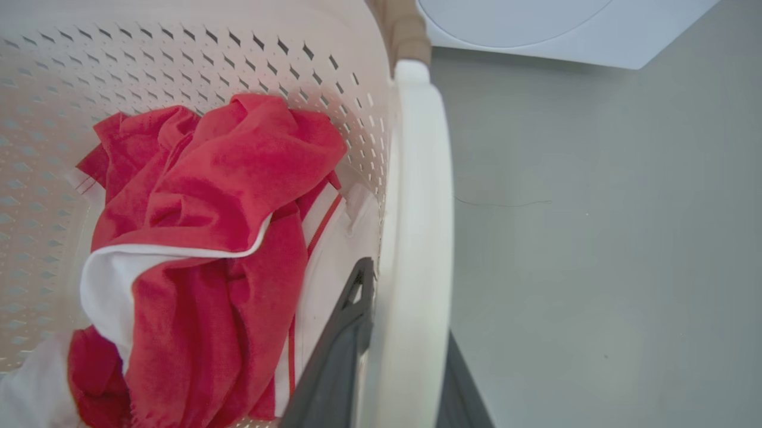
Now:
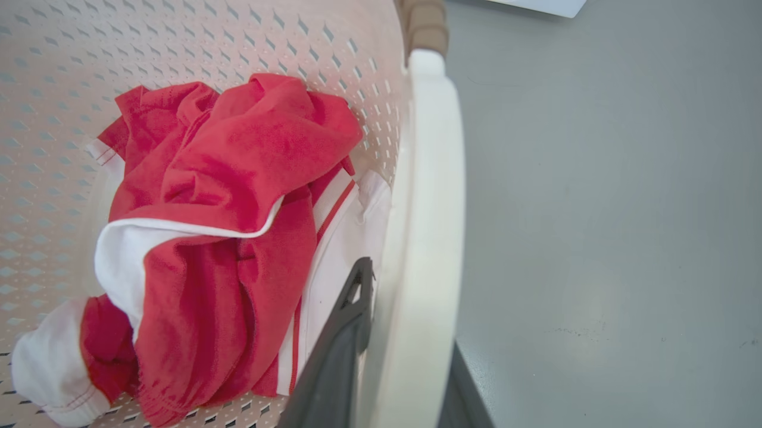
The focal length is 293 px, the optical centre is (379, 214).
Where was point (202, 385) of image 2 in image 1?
moved
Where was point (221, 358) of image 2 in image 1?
moved
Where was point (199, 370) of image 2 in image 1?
moved
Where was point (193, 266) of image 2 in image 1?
moved
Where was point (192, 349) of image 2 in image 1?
moved
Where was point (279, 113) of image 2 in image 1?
moved
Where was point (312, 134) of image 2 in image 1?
moved
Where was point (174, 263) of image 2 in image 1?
moved
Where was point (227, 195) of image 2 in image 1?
moved
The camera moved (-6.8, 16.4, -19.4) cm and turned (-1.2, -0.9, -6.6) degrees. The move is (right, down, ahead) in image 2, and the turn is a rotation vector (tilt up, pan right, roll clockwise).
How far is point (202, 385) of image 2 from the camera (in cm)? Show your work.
Match in image 1: it moved, so can't triangulate
Depth by eye ≈ 14.8 cm
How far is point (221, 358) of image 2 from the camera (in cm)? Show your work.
Match in image 1: it moved, so can't triangulate
Depth by eye ≈ 15.0 cm
